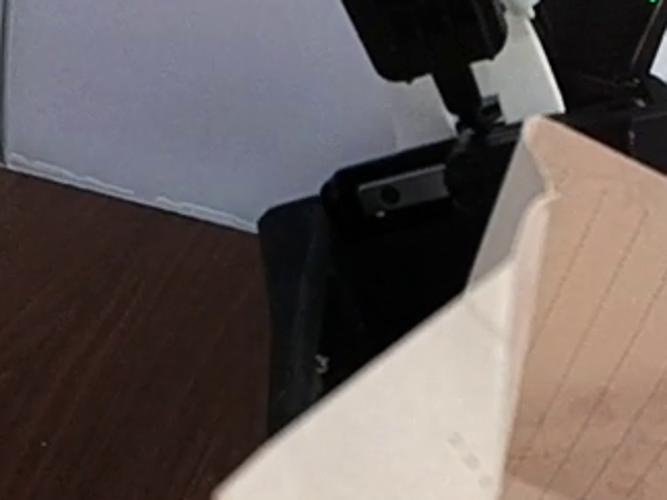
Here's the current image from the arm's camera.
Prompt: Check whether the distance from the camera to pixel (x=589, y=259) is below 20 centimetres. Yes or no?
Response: yes

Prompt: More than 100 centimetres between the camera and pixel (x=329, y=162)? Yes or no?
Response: no

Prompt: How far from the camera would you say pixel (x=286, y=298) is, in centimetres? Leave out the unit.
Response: 16.6

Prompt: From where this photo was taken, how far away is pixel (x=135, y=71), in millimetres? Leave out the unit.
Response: 768

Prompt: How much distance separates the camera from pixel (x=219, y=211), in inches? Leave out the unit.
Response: 31.2

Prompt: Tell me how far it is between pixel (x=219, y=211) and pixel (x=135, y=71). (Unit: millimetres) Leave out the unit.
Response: 192

